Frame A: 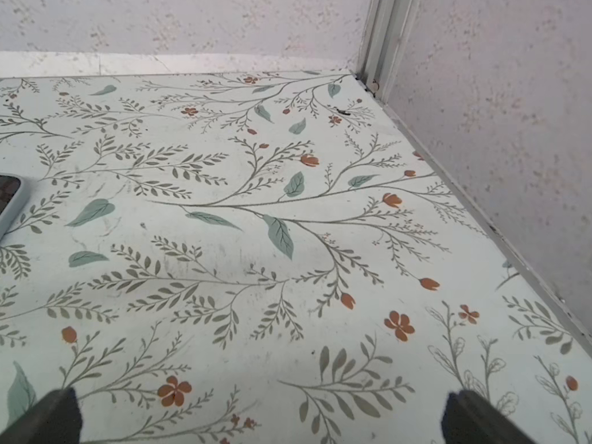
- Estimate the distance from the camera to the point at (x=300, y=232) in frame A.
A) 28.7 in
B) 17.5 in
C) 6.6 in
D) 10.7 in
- D
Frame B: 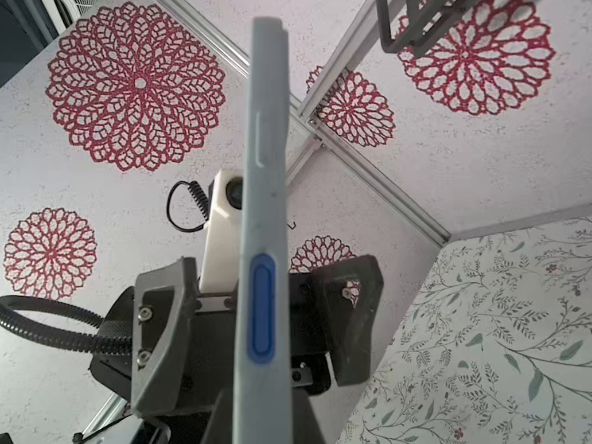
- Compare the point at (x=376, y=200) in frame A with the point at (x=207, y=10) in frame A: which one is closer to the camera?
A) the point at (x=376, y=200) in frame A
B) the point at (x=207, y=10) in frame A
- A
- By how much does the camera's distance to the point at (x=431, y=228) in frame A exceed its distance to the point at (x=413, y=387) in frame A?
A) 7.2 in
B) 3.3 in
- B
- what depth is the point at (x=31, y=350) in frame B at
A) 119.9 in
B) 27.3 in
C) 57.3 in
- B
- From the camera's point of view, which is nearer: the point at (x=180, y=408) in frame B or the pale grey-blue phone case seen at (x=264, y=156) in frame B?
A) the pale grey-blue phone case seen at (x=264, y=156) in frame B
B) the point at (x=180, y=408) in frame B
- A
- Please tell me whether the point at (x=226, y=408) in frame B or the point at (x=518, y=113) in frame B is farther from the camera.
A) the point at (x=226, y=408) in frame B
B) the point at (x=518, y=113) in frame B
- B
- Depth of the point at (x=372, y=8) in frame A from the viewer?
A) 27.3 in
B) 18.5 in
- B
